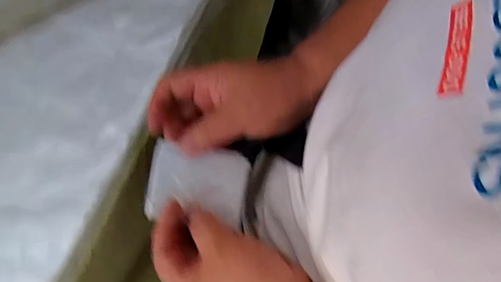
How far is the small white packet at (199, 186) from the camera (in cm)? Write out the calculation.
Edge pixels: (148, 179), (245, 193)
Real span ≈ 8.2 cm
Span in pixels = √((245 − 148)² + (193 − 179)²) = 98 px
Focal length ≈ 380 px
Depth = focal length × real span ÷ span in pixels = 380 × 8.2 ÷ 98 = 31.8 cm
